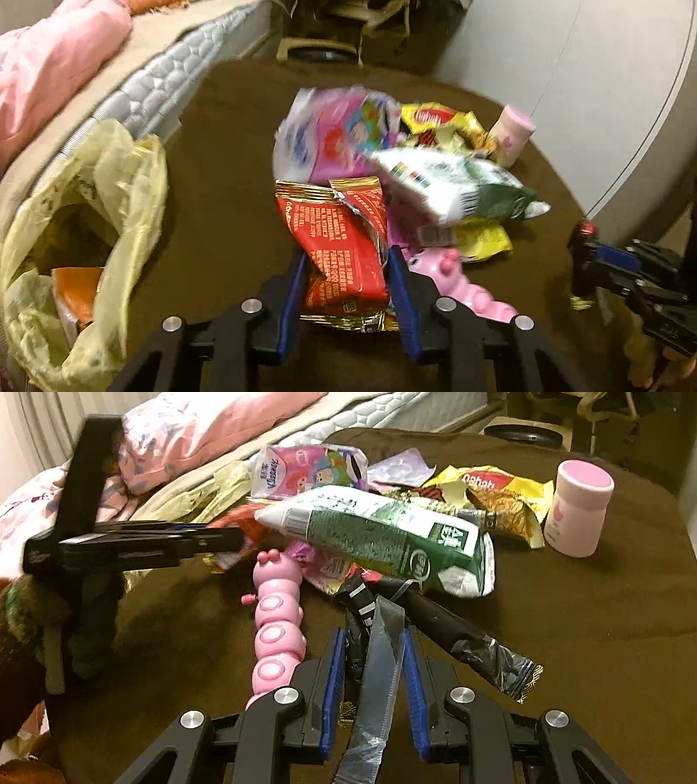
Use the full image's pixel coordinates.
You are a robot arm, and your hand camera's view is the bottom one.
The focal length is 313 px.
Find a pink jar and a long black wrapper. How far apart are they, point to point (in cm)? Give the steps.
Pink jar: pixel (579, 507), depth ≈ 19.9 cm
Long black wrapper: pixel (473, 644), depth ≈ 12.0 cm
Difference in the image plane ≈ 13.8 cm
Depth difference = 19.9 − 12.0 = 7.9 cm
Straight-line distance = √(difference in the image plane² + depth difference²) = √(13.8² + 7.9²) = 15.9 cm
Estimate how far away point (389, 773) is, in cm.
13.2
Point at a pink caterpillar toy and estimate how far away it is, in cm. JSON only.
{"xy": [274, 624], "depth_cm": 18.6}
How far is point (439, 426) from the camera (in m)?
0.946
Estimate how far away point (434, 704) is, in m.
0.075
